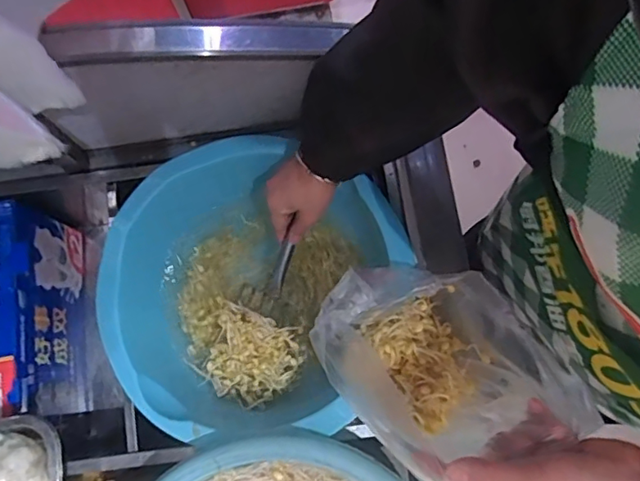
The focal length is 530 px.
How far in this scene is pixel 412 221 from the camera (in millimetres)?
625

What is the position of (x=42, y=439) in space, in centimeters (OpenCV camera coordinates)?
(-30.9, 22.2, 59.0)

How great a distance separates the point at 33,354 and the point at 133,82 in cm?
38.1

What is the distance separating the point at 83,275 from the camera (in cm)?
85.4

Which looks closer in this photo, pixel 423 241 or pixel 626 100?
pixel 626 100

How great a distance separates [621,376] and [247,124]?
0.511 metres

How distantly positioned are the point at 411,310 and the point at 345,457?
169mm

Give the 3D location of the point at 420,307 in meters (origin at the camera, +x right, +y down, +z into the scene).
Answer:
(0.110, 0.074, 0.582)

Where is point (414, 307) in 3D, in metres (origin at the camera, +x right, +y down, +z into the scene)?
(0.103, 0.073, 0.578)

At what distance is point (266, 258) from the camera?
789mm

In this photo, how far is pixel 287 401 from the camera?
67.6 cm

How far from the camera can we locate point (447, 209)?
0.618 meters

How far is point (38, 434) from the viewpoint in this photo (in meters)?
0.595

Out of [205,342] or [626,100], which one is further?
[205,342]

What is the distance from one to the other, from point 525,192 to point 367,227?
22.8 centimetres

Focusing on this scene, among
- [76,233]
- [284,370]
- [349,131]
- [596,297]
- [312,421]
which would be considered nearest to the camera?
[596,297]

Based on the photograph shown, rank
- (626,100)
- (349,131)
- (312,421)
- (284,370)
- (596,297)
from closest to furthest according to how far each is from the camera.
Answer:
(626,100)
(596,297)
(349,131)
(312,421)
(284,370)

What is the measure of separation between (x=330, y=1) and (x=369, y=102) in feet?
3.552

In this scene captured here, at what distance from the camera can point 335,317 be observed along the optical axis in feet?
1.714

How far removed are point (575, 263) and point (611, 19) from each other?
27.3 centimetres

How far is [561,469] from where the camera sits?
32.4 centimetres

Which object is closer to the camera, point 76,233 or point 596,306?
point 596,306

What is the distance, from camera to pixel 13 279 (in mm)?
672
